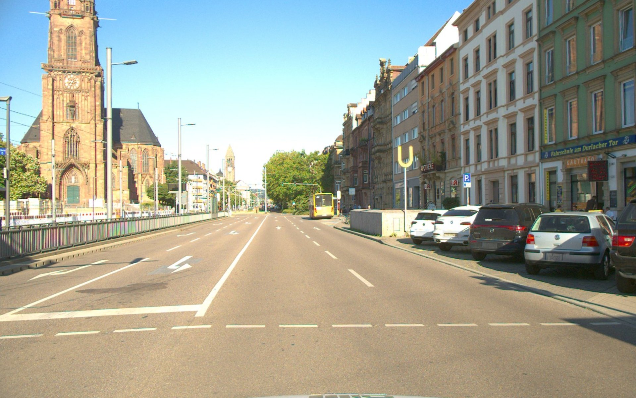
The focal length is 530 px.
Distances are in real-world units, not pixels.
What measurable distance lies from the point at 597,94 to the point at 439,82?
26.0m

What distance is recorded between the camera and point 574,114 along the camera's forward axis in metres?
30.9

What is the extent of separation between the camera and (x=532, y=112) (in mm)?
34617

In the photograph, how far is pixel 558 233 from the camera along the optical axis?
11861 millimetres

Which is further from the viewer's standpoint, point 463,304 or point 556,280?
point 556,280

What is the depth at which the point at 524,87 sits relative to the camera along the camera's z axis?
3566 cm

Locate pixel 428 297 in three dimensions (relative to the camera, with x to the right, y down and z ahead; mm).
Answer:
(1826, 1677, 9283)

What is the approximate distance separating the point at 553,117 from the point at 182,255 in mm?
25093

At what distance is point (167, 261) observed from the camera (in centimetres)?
1628

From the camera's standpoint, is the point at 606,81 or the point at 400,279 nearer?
the point at 400,279

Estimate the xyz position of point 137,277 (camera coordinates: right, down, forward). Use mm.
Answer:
(-4313, 1808, 12446)

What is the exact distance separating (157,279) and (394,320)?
21.7 ft

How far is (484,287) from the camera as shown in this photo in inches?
414

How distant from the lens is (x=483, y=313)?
7.86 m

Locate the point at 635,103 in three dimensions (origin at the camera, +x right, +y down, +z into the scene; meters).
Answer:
(14.48, -4.07, 24.83)

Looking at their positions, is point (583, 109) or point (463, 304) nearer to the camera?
point (463, 304)

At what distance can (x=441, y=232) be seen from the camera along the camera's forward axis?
18945 millimetres

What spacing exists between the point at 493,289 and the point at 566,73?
973 inches

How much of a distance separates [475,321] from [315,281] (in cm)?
436

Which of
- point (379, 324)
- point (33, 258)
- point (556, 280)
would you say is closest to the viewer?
point (379, 324)

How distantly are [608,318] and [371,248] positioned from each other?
13483mm

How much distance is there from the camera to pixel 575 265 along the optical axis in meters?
11.6

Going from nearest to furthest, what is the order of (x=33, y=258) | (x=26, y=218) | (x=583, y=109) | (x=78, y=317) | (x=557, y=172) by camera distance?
1. (x=78, y=317)
2. (x=33, y=258)
3. (x=583, y=109)
4. (x=557, y=172)
5. (x=26, y=218)
